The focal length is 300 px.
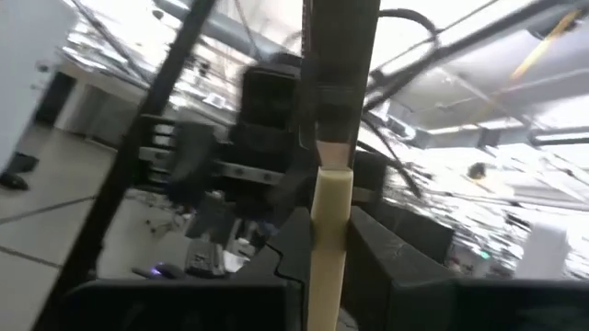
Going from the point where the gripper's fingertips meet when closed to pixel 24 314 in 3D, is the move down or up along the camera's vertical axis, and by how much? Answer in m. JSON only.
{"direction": "down", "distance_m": 0.888}

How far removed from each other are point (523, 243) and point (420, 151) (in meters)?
1.990

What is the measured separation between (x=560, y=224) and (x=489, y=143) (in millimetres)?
1586

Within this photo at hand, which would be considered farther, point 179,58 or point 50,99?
point 50,99

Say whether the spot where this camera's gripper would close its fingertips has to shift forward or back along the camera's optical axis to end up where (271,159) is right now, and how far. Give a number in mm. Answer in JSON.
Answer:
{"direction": "forward", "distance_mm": 109}

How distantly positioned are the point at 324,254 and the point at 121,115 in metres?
6.444

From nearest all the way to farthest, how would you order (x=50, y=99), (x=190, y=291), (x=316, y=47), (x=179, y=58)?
(x=190, y=291)
(x=316, y=47)
(x=179, y=58)
(x=50, y=99)

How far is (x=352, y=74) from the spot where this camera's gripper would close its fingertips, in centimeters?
5.1

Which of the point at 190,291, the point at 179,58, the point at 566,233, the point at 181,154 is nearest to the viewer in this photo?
the point at 190,291

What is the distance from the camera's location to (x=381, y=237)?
7.9 cm

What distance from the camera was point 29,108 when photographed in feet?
11.624

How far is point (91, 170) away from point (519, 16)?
6.082 m

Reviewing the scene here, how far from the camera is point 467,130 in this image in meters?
3.922

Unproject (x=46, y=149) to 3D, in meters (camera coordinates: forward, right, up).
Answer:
(5.066, -4.247, 0.320)

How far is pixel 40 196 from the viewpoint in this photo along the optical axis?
3.639 metres

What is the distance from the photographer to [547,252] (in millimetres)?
3990

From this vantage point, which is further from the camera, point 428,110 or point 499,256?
point 499,256

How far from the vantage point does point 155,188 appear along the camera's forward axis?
0.223 metres

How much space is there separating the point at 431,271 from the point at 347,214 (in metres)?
0.036

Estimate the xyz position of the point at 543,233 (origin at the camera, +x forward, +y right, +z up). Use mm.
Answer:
(4077, 3412, -893)

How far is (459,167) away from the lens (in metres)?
4.360

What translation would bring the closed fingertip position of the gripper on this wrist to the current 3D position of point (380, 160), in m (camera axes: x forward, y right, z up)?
(0.105, 0.051, 0.024)

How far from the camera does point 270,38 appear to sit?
13.522 ft

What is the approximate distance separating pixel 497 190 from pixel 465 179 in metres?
0.452

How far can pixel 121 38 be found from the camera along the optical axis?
429.8 centimetres

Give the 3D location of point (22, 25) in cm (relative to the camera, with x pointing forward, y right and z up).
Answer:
(328.1, -300.3, 157.6)

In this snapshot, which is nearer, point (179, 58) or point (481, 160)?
point (179, 58)
